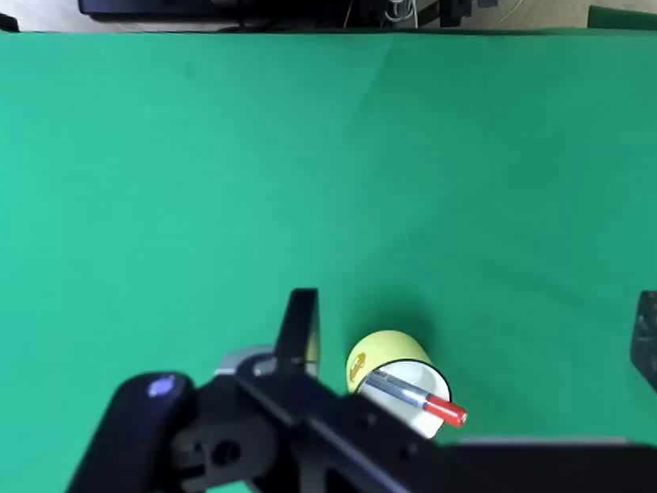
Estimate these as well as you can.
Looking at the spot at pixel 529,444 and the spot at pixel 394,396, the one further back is the spot at pixel 394,396.
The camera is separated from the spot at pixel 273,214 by 56.6 centimeters.
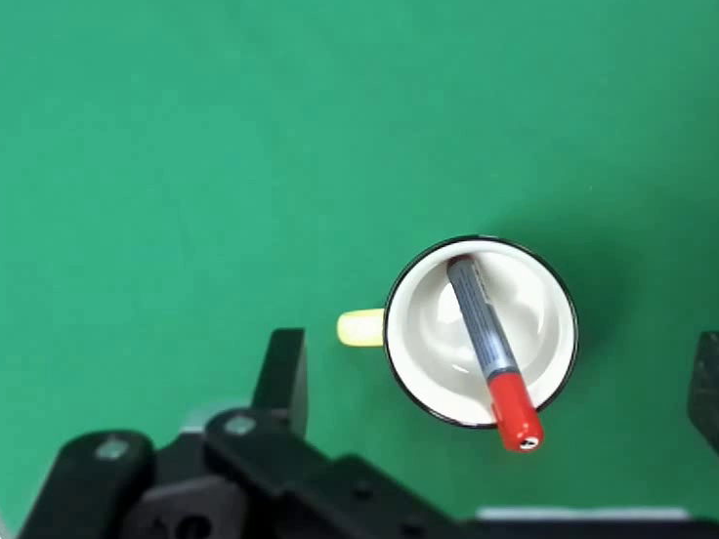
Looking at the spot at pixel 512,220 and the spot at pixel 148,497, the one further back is the spot at pixel 512,220.
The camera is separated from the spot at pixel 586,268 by 41.6 centimeters.
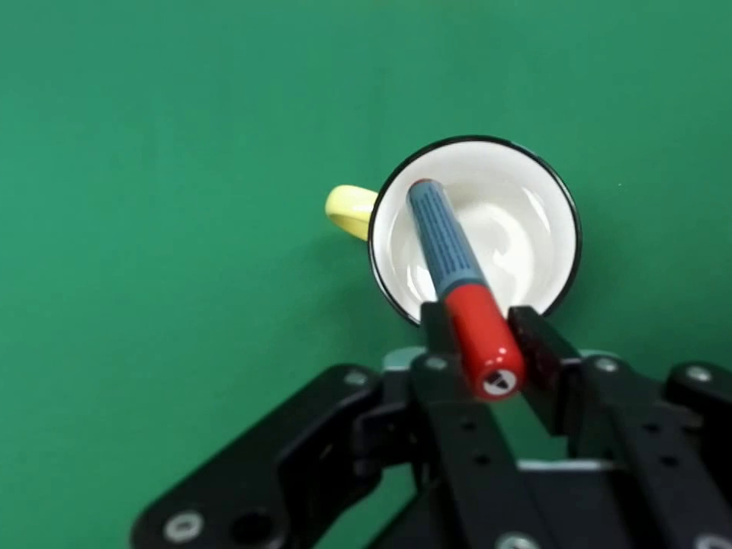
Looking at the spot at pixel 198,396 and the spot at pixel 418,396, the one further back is the spot at pixel 198,396.
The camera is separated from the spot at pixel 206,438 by 34.2 centimeters.
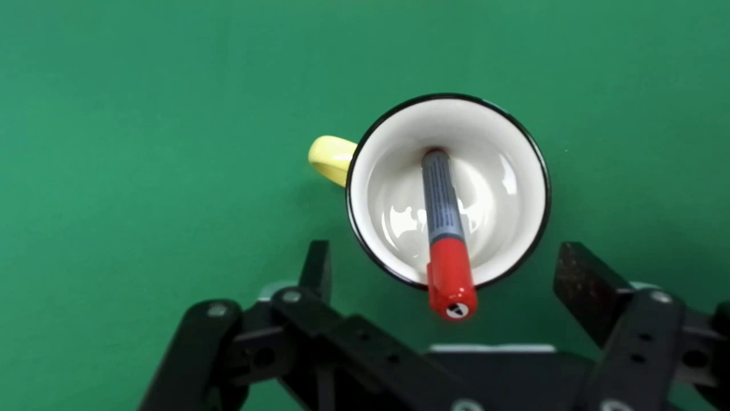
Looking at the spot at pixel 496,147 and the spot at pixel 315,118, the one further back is the spot at pixel 315,118.
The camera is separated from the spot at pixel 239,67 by 30.8 centimeters.
